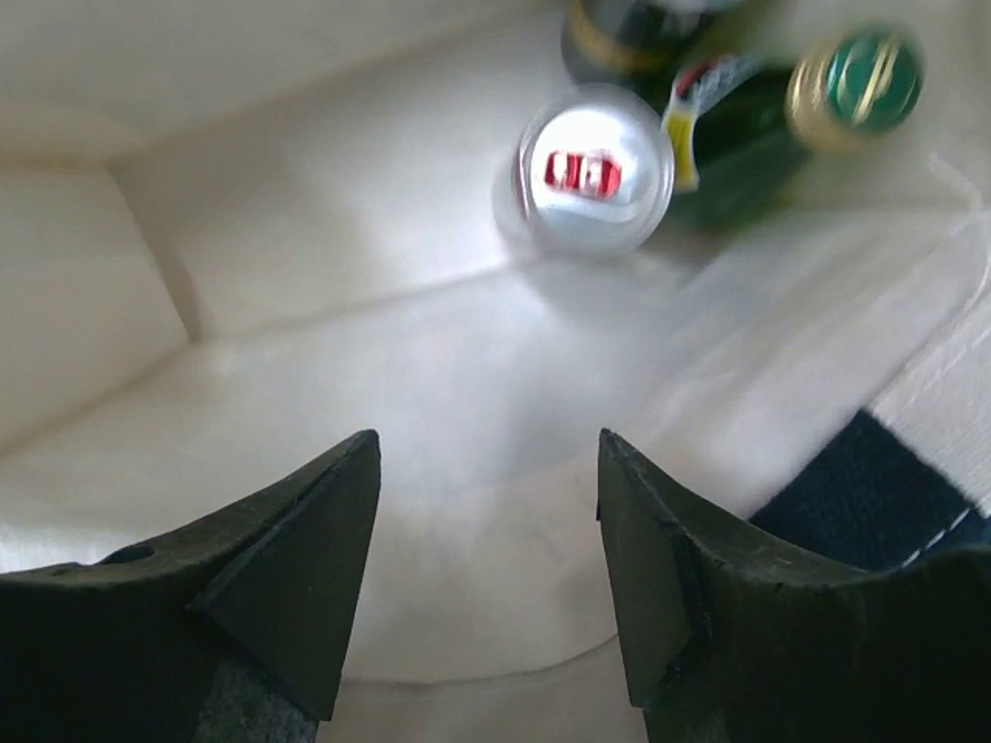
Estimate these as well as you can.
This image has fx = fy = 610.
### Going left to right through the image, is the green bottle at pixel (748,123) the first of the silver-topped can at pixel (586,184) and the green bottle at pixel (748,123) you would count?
no

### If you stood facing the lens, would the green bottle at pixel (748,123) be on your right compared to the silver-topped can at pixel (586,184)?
no

